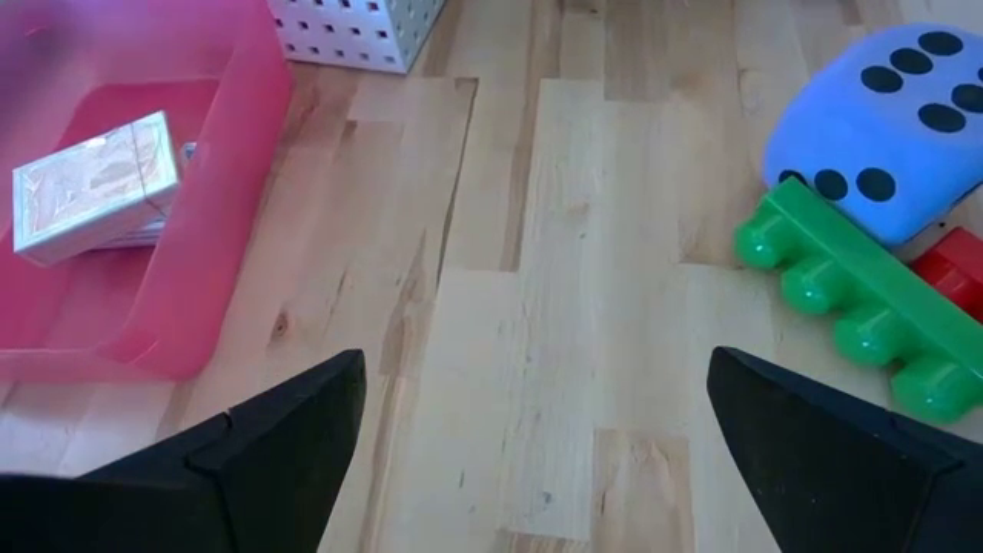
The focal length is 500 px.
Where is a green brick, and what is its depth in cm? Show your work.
Pixel: (902, 324)
Edge pixels: (836, 342), (902, 266)
Span in pixels = sqrt((902 - 836)**2 + (342 - 266)**2) = 101 px
Real span ~ 4.4 cm
Distance = focal length * real span / span in pixels = 500 * 4.4 / 101 = 21.8 cm
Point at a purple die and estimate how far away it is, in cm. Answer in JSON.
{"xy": [879, 131], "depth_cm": 21.1}
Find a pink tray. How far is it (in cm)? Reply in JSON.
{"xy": [155, 314], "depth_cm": 22.0}
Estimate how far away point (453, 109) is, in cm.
34.0
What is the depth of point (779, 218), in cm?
24.8
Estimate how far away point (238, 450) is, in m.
0.063
